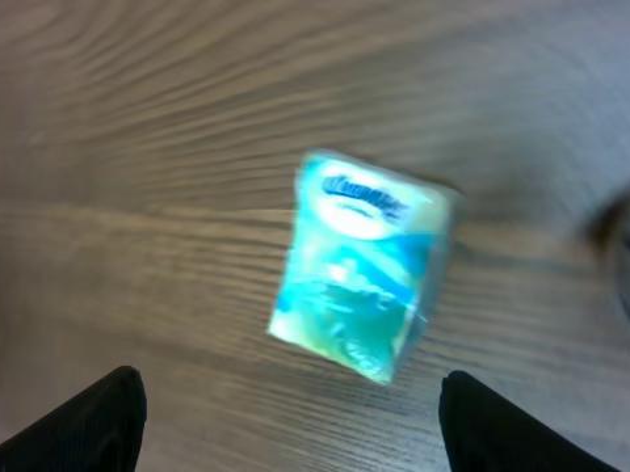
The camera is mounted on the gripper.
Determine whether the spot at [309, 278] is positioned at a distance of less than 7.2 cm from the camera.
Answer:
No.
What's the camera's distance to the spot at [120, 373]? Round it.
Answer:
~9 cm.
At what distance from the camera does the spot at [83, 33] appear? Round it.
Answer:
~24 cm.
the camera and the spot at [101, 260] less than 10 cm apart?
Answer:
No.
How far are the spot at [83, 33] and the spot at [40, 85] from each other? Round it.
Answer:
~5 cm.
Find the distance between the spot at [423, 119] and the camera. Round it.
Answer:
~17 cm.
